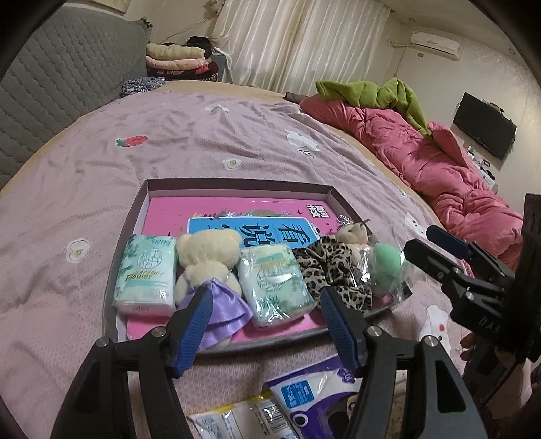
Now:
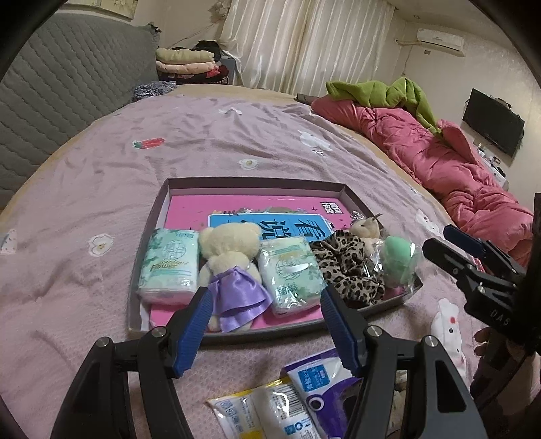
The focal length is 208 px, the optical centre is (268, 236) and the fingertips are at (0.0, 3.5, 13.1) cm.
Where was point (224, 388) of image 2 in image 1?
[205, 404]
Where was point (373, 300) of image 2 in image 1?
[360, 311]
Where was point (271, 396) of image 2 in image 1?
[253, 411]
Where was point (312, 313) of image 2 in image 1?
[296, 325]
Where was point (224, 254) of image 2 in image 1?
[202, 264]
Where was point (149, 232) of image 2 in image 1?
[126, 238]
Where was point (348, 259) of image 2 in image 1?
[334, 268]
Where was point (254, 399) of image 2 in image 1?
[236, 415]
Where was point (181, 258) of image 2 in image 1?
[156, 268]
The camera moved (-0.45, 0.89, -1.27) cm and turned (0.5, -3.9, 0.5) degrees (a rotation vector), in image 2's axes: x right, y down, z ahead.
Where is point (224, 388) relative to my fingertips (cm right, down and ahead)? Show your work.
Same point in image 1: (205, 404)
Lens distortion: too large to triangulate
Depth ≈ 12.8 cm
Right of the camera ≈ -3.4 cm
Down from the camera ≈ 11.9 cm
Offset = (right, down, depth) − fingertips = (-3.4, 11.9, 12.8) − (0.0, 3.5, 13.1) = (-3.4, 8.4, -0.3) cm
Would the fingertips close on that exact spot? no
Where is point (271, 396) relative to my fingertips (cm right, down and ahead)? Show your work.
Same point in image 1: (253, 411)
Lens distortion: too large to triangulate
Depth ≈ 12.6 cm
Right of the camera ≈ 0.2 cm
Down from the camera ≈ 12.4 cm
Offset = (right, down, depth) − fingertips = (0.2, 12.4, 12.6) − (0.0, 3.5, 13.1) = (0.2, 8.9, -0.5) cm
Would the fingertips close on that exact spot? no
